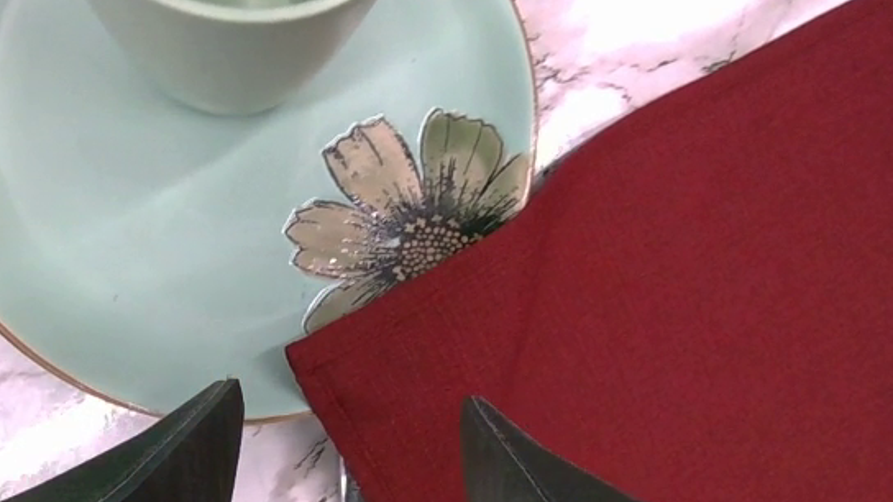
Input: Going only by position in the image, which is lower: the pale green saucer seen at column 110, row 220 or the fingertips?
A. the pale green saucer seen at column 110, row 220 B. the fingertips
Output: B. the fingertips
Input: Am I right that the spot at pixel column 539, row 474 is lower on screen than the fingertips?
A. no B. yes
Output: B. yes
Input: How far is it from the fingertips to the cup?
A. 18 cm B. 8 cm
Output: B. 8 cm
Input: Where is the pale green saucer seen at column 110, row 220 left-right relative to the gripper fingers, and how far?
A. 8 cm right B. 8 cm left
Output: B. 8 cm left
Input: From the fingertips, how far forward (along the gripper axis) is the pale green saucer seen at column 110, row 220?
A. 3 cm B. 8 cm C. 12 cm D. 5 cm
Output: B. 8 cm
